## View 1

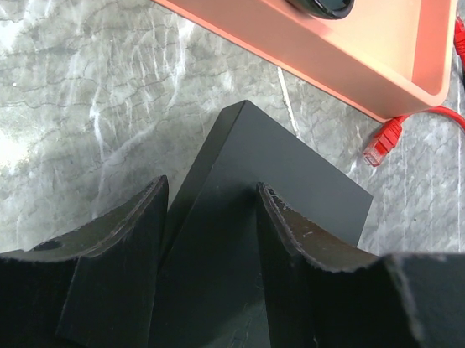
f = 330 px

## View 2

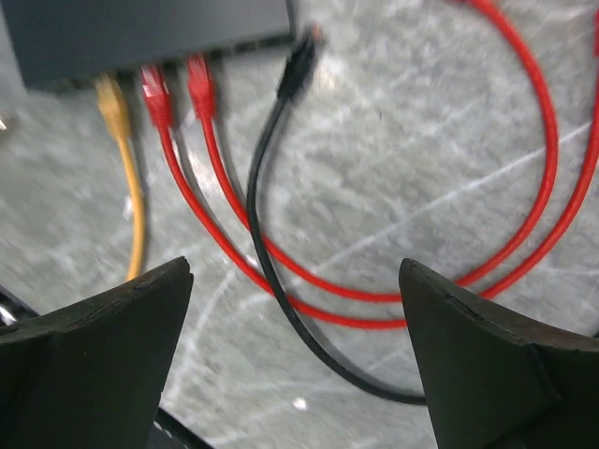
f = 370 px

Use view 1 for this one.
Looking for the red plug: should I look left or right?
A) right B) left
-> A
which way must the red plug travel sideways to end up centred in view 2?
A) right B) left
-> A
